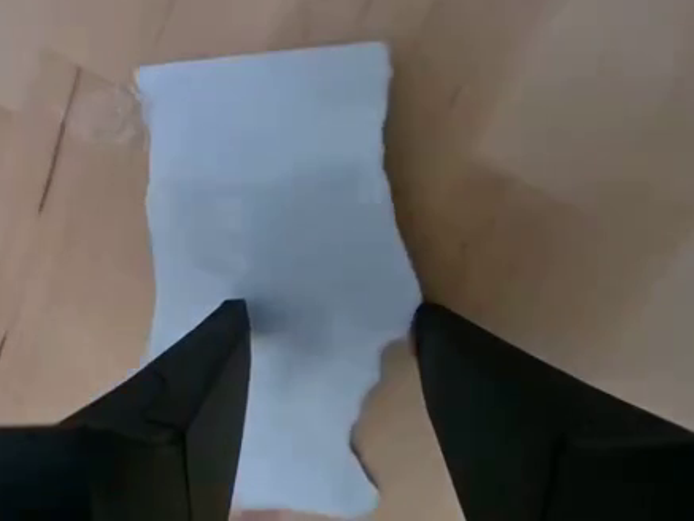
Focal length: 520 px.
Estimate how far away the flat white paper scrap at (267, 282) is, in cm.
11.2
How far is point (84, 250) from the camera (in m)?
0.113
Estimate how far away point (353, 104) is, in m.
0.097
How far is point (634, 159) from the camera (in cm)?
9.3
